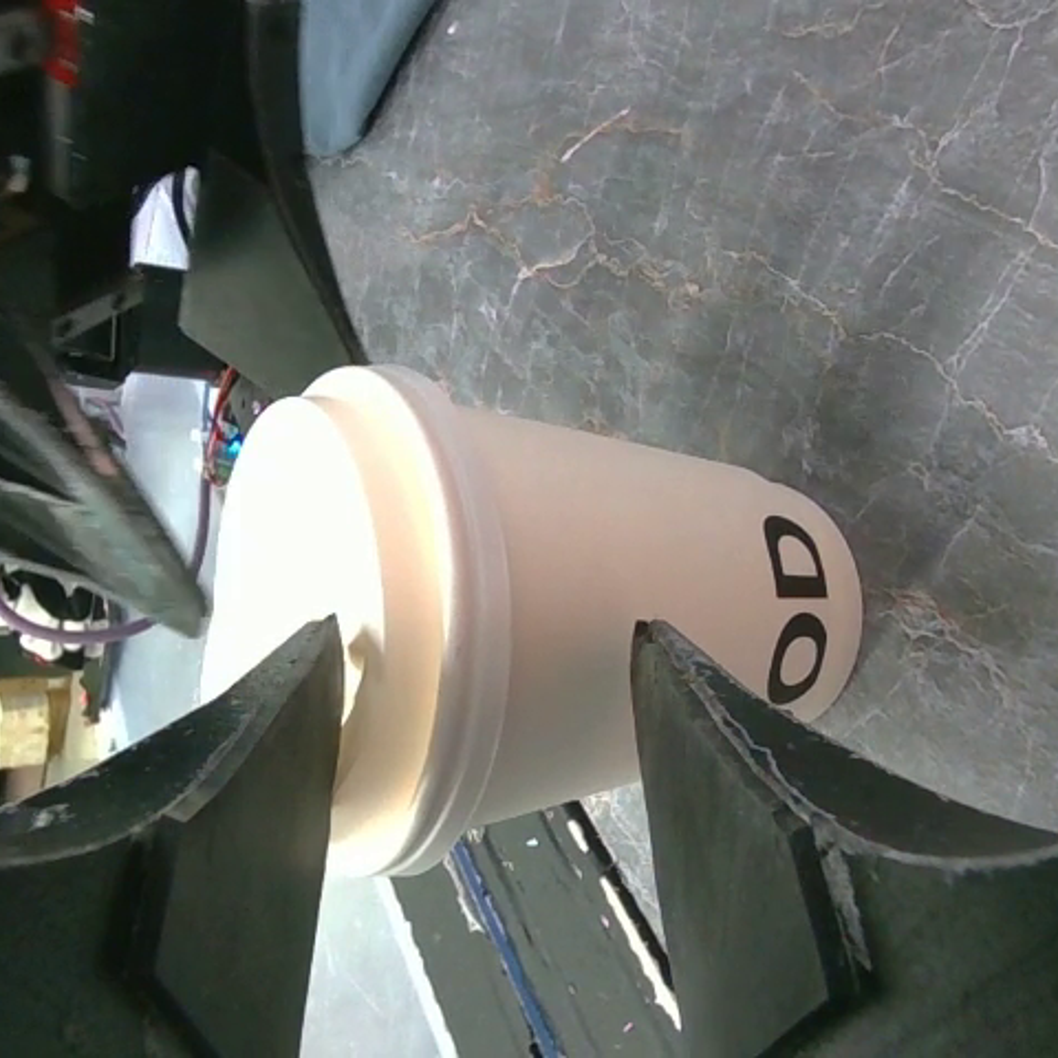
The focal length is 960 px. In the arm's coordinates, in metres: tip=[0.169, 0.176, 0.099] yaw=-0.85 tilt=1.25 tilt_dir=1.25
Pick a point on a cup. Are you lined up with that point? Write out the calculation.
Cup: at (563, 574)
Where the gripper would land if lowered straight down: (776, 631)
Gap right in the image ~ 0.006 m (measured in the arm's xy plane; from this camera angle, the point appears left of the landing spot)
Gap up in the image ~ 0.010 m
Image right, in the arm's axes = (cos(yaw), sin(yaw)) = (cos(-0.85), sin(-0.85)) = (0.660, -0.751)
Image up, in the arm's axes = (-sin(yaw), cos(yaw)) = (0.751, 0.660)
Move = gap right * image right + gap up * image up = 0.006 * (0.660, -0.751) + 0.010 * (0.751, 0.660) = (0.011, 0.002) m
Goal = tip + move = (0.169, 0.176) + (0.011, 0.002) = (0.180, 0.178) m
Length of the move = sqrt(0.011**2 + 0.002**2) = 0.011 m
Lined up (within 0.02 m)? 0.011 < 0.02, so yes
